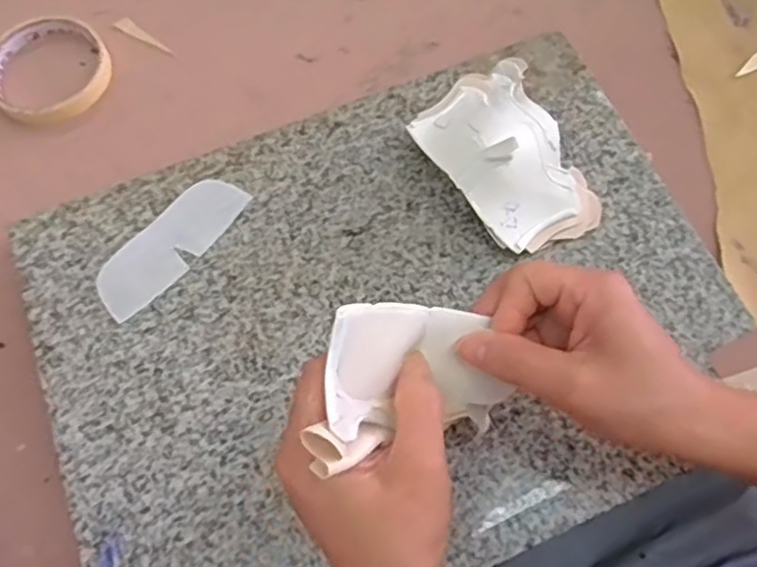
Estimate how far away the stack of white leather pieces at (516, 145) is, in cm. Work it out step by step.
Edges: (457, 81), (546, 245)
Actual size ≈ 11.7 cm
Apparent size = sqrt((546 - 457)^2 + (245 - 81)^2) = 187 px
Focal length ≈ 690 px
Distance from the camera = focal length * actual size / apparent size = 690 * 11.7 / 187 = 43.2 cm
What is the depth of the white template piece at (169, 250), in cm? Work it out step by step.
Edges: (104, 306), (237, 187)
Actual size ≈ 11.2 cm
Apparent size = sqrt((237 - 104)^2 + (306 - 187)^2) = 178 px
Distance from the camera = focal length * actual size / apparent size = 690 * 11.2 / 178 = 43.4 cm
